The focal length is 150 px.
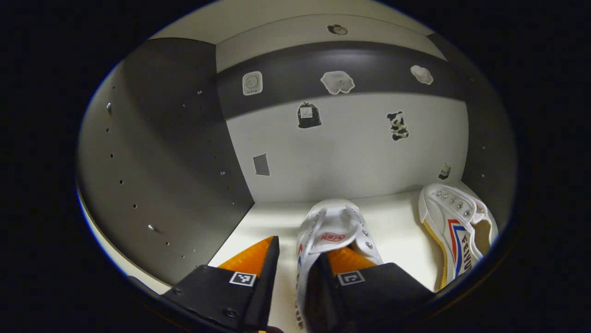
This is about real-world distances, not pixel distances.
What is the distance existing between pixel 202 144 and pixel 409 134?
0.328 meters

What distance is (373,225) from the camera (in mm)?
189

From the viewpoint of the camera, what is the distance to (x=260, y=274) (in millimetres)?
73

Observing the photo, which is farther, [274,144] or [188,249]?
[274,144]

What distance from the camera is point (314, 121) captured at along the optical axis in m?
0.210

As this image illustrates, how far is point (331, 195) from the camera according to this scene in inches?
10.39

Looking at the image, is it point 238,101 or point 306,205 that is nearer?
point 238,101

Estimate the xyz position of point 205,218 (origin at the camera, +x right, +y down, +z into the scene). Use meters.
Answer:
(-0.128, 0.082, 0.172)

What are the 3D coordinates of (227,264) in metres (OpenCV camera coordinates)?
(-0.051, 0.082, 0.079)

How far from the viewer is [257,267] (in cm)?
8.3

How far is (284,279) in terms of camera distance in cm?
12.8

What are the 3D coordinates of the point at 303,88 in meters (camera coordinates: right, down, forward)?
(0.011, -0.133, 0.190)

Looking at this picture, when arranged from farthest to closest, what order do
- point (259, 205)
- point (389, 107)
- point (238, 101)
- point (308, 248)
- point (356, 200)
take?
point (259, 205), point (356, 200), point (238, 101), point (389, 107), point (308, 248)

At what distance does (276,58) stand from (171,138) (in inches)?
7.95

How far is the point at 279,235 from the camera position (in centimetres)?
21.3

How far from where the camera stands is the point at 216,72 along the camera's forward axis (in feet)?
0.629

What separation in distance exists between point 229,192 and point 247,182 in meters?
0.056

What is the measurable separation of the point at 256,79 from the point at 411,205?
0.361 metres

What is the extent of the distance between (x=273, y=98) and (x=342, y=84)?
10.8 centimetres

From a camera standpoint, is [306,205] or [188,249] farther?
[306,205]

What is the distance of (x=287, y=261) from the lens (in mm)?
158

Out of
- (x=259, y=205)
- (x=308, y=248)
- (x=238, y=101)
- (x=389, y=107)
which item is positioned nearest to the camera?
(x=308, y=248)

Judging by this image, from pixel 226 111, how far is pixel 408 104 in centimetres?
31.1
